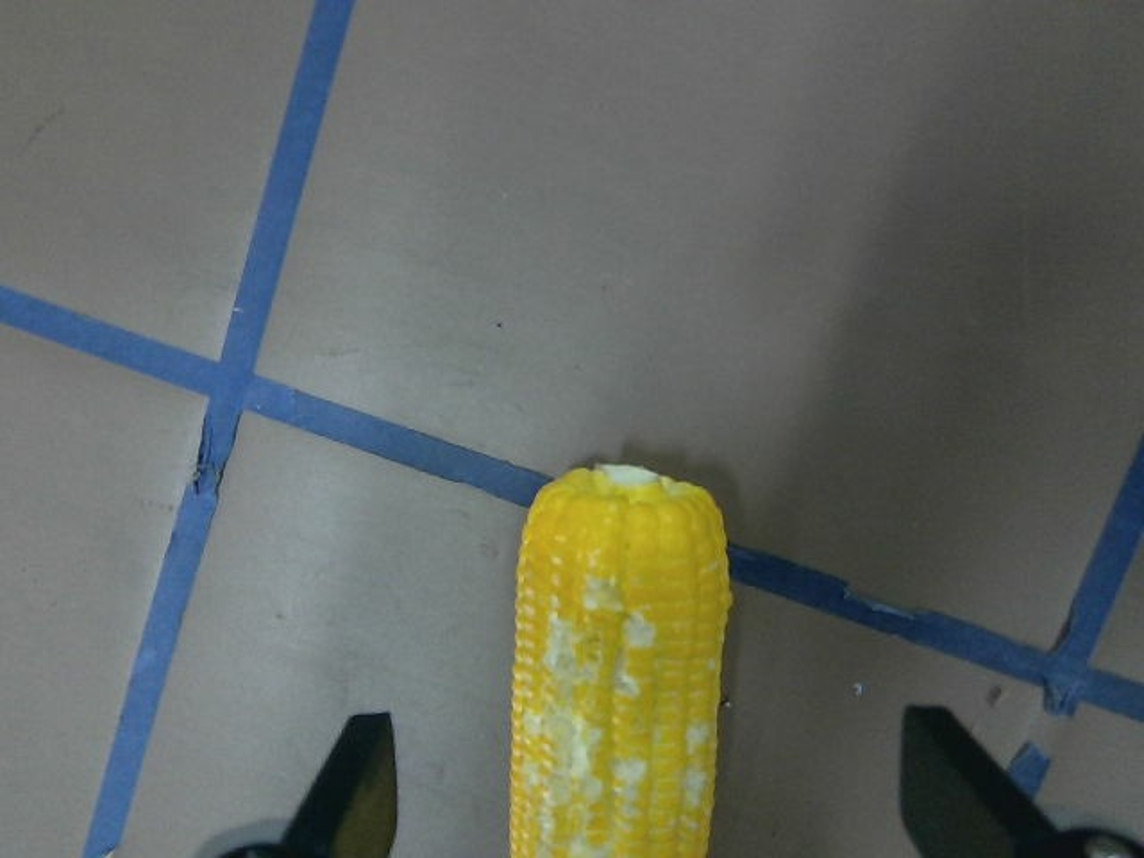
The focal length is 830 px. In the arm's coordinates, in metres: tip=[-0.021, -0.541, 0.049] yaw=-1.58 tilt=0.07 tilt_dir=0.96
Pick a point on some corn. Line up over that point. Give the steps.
Corn: at (619, 660)
Going straight down, the gripper lands at: (640, 688)
Error right in the image ≈ -0.004 m
Error up in the image ≈ 0.006 m
Image right, in the arm's axes = (cos(yaw), sin(yaw)) = (cos(-1.58), sin(-1.58)) = (-0.009, -1.000)
Image up, in the arm's axes = (-sin(yaw), cos(yaw)) = (1.000, -0.009)
Move = error right × image right + error up × image up = -0.004 × (-0.009, -1.000) + 0.006 × (1.000, -0.009) = (0.006, 0.004) m
New position = tip + move = (-0.021, -0.541) + (0.006, 0.004) = (-0.015, -0.537) m
Distance to move = √(0.006² + 0.004²) = 0.007 m
Lined up already (within 0.02 m)? 0.007 < 0.02, so yes
